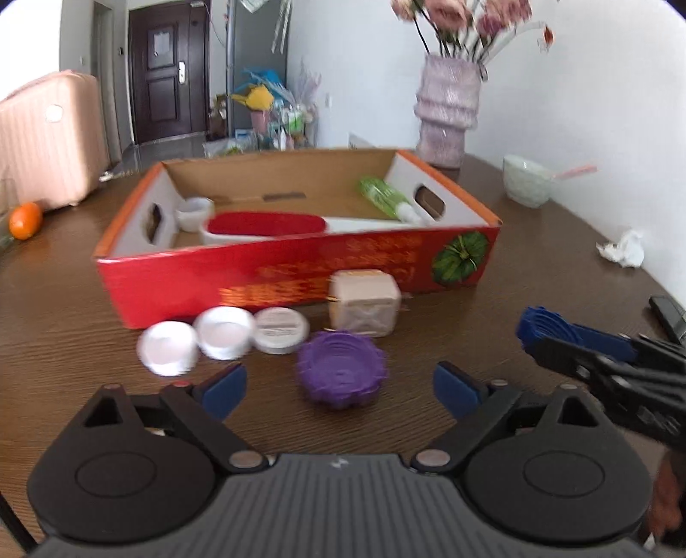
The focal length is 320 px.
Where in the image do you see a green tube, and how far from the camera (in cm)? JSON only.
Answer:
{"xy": [384, 198], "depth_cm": 38.7}

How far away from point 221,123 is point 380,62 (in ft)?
9.90

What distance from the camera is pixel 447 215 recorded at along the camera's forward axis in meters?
0.33

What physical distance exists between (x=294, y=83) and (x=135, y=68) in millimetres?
2836

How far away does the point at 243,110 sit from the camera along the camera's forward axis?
2538mm

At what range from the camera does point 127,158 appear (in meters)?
3.14

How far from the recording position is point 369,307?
219 millimetres

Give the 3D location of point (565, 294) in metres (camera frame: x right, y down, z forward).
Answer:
(0.259, 0.008, 0.305)

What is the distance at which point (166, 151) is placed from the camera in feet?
10.93

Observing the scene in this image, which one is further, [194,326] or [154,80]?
[154,80]

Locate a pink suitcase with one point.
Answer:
[43, 141]

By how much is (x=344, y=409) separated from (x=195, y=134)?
15.946 ft

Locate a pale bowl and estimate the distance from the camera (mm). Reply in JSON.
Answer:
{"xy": [530, 186], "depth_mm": 476}

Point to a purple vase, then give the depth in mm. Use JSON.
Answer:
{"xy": [446, 116], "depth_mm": 544}

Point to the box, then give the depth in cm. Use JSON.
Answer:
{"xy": [266, 279], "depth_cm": 22.7}

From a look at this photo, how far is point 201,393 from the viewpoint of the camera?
3.90 inches

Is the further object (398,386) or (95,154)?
(95,154)

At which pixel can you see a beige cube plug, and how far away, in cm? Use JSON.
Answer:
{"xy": [365, 307], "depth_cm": 21.9}

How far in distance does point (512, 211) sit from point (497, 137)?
1.136ft

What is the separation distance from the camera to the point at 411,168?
1.294 feet

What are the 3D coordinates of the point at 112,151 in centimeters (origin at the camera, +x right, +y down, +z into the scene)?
(-276.6, -163.4, 288.3)

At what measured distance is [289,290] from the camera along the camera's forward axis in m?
0.24
